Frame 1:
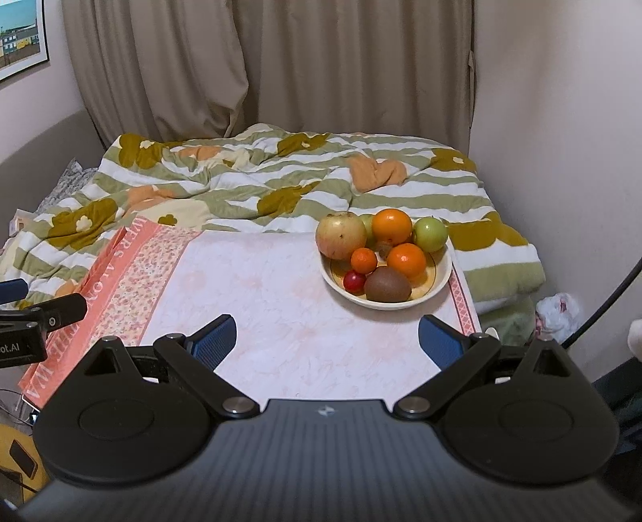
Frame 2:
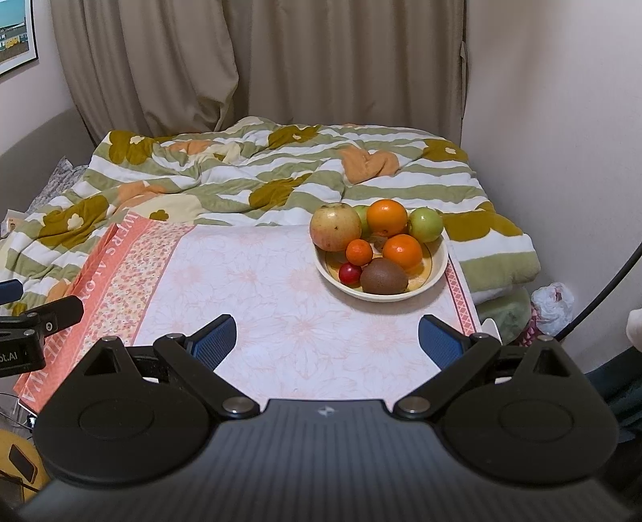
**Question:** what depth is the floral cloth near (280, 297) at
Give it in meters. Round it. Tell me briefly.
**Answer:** The floral cloth near (280, 297) sits 0.41 m from the camera.

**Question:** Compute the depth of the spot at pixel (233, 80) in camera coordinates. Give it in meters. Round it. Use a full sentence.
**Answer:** The distance from the camera to the spot at pixel (233, 80) is 1.18 m.

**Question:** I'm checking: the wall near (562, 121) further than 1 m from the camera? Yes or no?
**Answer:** no

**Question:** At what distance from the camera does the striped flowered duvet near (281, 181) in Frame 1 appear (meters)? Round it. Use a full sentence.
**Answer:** As far as I can tell, the striped flowered duvet near (281, 181) in Frame 1 is 1.04 m from the camera.

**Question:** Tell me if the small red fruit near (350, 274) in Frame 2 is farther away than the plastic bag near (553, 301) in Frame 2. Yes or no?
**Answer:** no

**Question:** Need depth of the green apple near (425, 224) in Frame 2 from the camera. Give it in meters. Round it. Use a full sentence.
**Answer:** Measured from the camera, the green apple near (425, 224) in Frame 2 is 0.41 m away.

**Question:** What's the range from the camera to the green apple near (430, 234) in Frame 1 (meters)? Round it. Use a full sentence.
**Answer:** The distance from the camera to the green apple near (430, 234) in Frame 1 comes out to 0.41 m.

